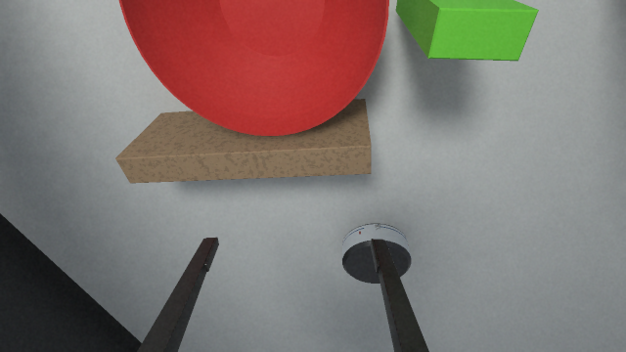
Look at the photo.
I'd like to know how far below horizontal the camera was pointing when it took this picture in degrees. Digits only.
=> 52
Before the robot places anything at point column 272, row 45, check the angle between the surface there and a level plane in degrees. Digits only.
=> 0
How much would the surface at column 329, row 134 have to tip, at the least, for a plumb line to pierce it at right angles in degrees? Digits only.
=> 90
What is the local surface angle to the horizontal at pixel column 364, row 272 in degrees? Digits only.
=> 0
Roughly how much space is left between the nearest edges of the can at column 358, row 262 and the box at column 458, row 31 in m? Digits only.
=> 0.235
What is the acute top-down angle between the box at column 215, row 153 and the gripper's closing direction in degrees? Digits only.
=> 6
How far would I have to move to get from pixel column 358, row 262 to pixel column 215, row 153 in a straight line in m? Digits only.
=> 0.231
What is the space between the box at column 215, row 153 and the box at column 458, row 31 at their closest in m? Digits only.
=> 0.075
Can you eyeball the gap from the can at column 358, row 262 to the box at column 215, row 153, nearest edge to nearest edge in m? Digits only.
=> 0.138
